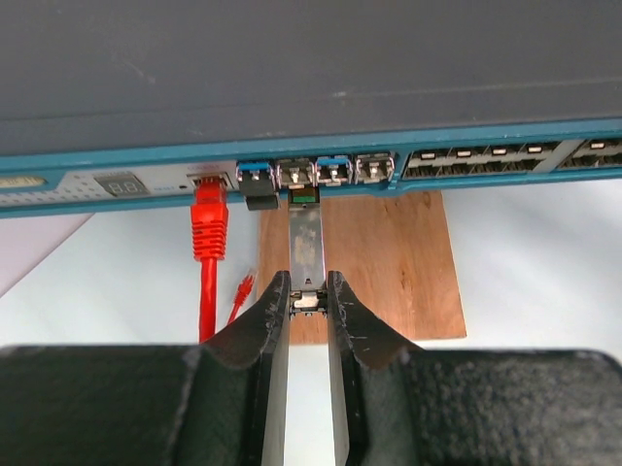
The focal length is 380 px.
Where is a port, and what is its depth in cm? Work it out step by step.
Pixel: (372, 167)
Edges: (355, 167), (394, 167)
Size in pixels = 394 - 355 = 39 px
Actual size ~ 1.5 cm
Depth = focal length * actual size / size in pixels = 380 * 1.5 / 39 = 14.6 cm
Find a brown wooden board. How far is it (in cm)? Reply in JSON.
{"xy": [390, 247], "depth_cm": 42.9}
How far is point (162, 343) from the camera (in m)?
0.408
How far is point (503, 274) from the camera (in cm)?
42.3
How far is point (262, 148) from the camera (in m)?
0.133
